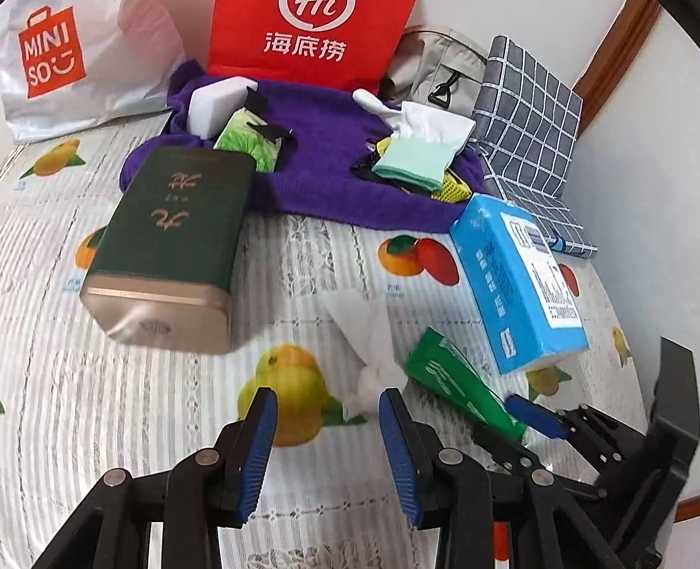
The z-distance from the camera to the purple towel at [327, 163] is 30 centimeters.
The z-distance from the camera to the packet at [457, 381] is 21 centimeters.
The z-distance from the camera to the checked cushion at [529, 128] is 39 centimeters.
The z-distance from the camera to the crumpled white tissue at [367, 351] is 21 centimeters.
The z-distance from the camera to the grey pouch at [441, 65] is 36 centimeters.
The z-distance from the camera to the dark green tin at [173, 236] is 14 centimeters.
